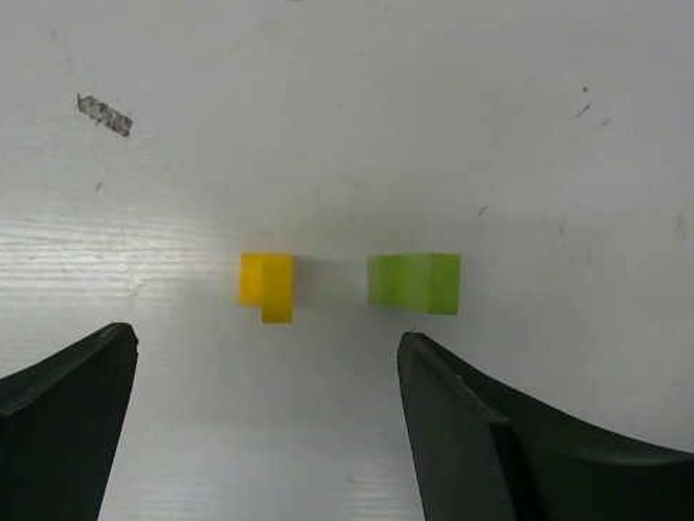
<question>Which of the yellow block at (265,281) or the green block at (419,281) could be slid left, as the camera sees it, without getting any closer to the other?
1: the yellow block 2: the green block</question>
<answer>1: the yellow block</answer>
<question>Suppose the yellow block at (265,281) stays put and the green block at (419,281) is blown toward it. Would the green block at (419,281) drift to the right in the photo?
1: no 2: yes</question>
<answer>1: no</answer>
